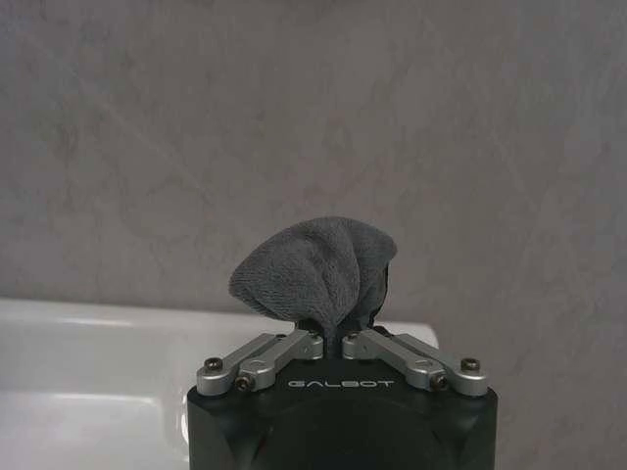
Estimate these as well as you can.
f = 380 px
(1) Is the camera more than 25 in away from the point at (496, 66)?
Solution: no
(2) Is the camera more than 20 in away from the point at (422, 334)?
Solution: no
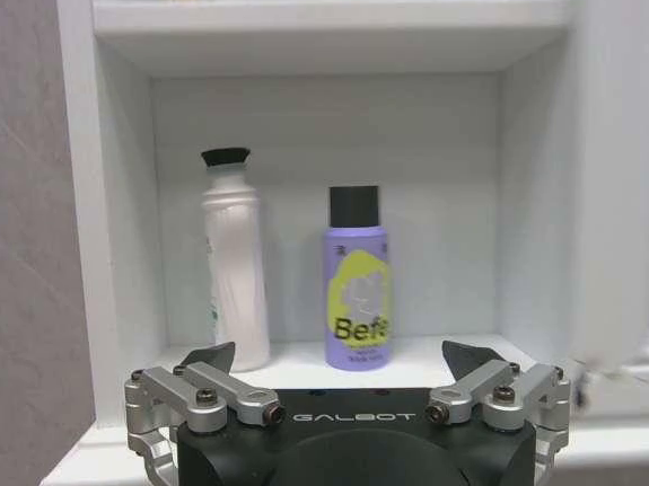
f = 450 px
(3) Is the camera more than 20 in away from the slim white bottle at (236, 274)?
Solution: no
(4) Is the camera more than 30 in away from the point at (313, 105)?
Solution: no
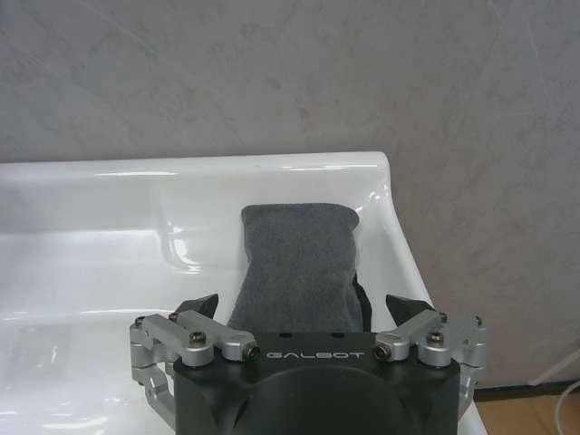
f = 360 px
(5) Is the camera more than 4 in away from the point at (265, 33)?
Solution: yes
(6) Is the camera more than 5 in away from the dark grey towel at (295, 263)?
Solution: yes
